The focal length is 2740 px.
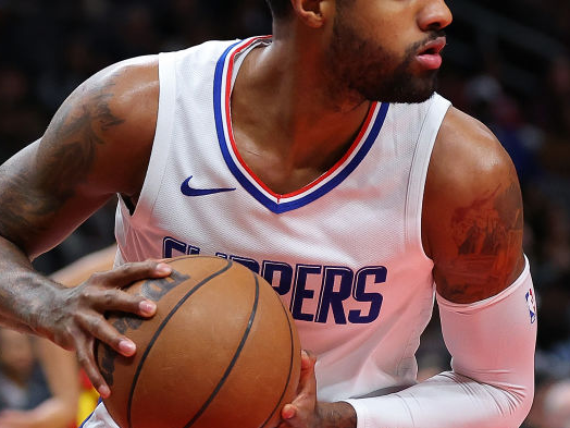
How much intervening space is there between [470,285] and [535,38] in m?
20.2

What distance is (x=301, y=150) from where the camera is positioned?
20.4 feet

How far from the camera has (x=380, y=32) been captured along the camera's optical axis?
5881 millimetres

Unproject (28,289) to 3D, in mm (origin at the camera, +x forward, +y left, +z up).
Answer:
(5665, 528, -155)

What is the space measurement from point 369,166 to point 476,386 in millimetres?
619

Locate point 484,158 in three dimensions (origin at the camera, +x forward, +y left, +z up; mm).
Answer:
(6094, -443, 123)

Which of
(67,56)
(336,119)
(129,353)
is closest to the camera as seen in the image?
(129,353)

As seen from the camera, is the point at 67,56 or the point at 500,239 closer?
the point at 500,239

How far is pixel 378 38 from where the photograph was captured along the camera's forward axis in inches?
232

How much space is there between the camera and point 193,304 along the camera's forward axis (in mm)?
5385

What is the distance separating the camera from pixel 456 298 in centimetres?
621

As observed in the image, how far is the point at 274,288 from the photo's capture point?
6122 millimetres

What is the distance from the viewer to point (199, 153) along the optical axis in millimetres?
6162

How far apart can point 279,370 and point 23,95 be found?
1407 cm

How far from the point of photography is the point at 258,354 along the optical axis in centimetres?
541

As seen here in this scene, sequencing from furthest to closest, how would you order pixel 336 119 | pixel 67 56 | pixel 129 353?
pixel 67 56 → pixel 336 119 → pixel 129 353

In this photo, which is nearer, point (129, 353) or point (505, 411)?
point (129, 353)

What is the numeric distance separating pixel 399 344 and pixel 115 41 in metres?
14.8

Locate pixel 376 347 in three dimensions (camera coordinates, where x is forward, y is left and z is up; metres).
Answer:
(6.41, -0.21, -0.31)

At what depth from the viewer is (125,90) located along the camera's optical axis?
20.3 feet

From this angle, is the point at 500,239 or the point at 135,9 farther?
the point at 135,9

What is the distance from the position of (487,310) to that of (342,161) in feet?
1.54

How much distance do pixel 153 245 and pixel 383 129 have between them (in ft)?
1.98
